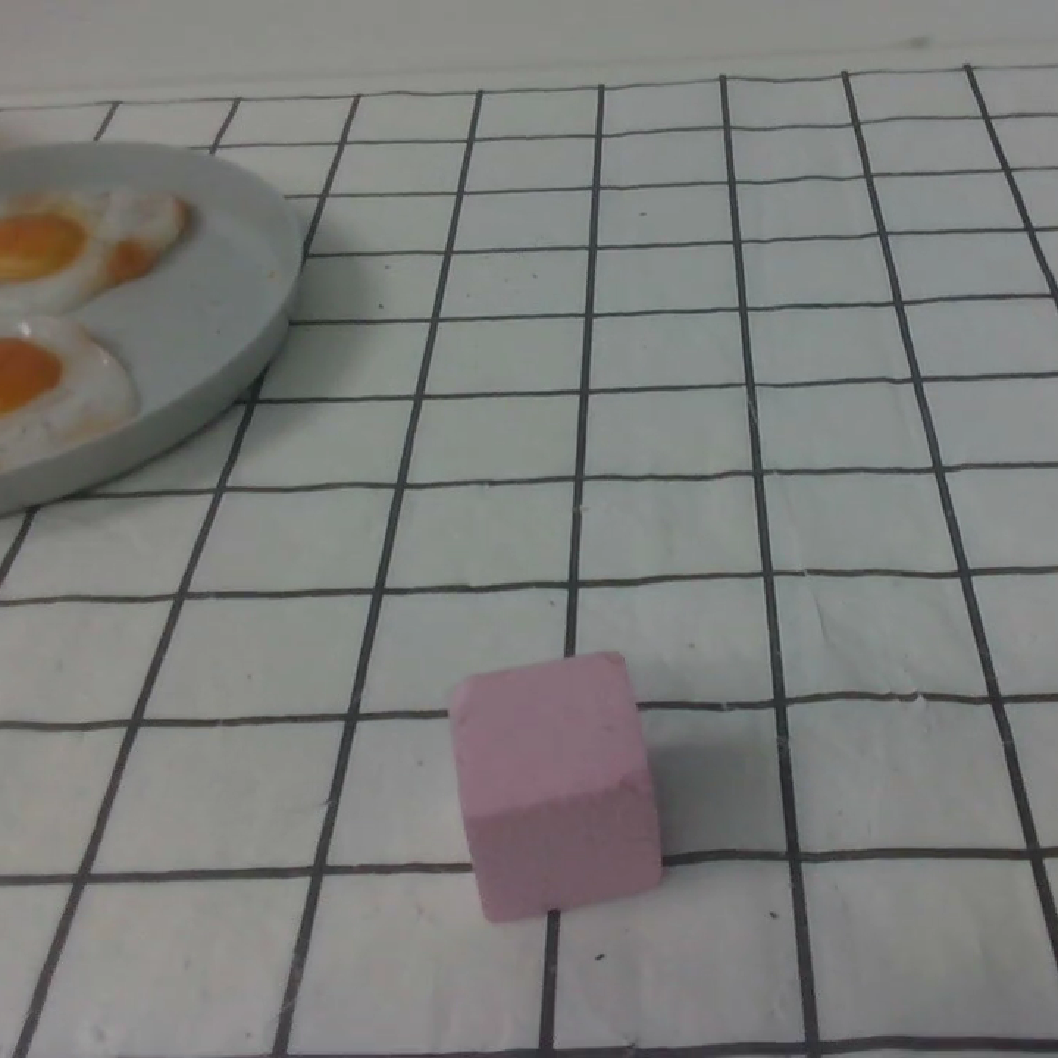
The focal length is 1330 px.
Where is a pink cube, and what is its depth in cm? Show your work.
Location: (544, 717)
Opposite edges: (532, 666), (578, 904)
Size in pixels = sqrt((578 - 532)^2 + (904 - 666)^2) = 242 px
Actual size ≈ 4.6 cm
Depth = focal length * actual size / size in pixels = 1330 * 4.6 / 242 = 25.3 cm
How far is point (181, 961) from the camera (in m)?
0.256
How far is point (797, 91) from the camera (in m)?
0.516
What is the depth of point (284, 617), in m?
0.322
